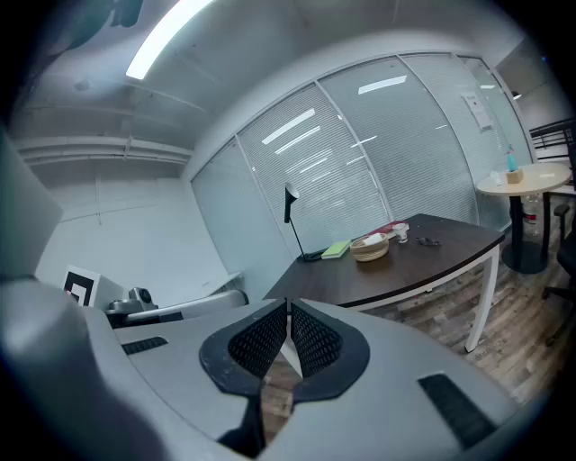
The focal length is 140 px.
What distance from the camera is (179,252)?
4.721ft

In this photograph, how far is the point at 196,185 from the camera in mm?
1780

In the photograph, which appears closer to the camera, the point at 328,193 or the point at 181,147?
the point at 328,193

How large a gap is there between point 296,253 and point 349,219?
25.38 inches

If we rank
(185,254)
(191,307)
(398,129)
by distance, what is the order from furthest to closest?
(185,254)
(398,129)
(191,307)

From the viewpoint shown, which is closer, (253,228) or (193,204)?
(253,228)

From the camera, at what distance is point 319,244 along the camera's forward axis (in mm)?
1336

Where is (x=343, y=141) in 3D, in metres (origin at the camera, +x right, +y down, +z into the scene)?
(0.494, -0.812, 1.057)

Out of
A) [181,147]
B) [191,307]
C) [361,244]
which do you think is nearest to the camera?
[191,307]

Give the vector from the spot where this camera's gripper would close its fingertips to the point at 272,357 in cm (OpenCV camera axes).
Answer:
(-0.5, 4.1, -2.7)

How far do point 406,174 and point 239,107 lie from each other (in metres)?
1.99

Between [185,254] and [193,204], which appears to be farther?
[193,204]

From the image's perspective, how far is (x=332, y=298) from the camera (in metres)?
0.49

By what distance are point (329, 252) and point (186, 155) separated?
241.0 cm

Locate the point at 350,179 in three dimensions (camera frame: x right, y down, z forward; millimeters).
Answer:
(551, -462, 1113)

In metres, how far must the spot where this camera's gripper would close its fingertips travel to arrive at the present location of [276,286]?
0.81

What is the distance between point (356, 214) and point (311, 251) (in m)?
0.57

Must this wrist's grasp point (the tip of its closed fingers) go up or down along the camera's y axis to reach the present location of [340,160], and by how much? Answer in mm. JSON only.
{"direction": "up", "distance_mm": 691}

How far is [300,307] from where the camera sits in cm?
9.3

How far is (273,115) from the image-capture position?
1.20 meters

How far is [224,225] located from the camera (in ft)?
5.65

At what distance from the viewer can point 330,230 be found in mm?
1271

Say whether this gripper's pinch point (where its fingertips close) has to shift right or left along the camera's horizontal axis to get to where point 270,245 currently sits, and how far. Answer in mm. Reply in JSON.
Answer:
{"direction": "left", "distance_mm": 203}

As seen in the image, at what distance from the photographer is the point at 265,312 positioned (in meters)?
0.09

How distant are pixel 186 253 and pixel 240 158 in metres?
1.38

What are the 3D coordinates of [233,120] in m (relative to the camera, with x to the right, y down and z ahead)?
(-0.700, -1.408, 1.372)

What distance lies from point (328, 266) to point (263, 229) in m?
0.93
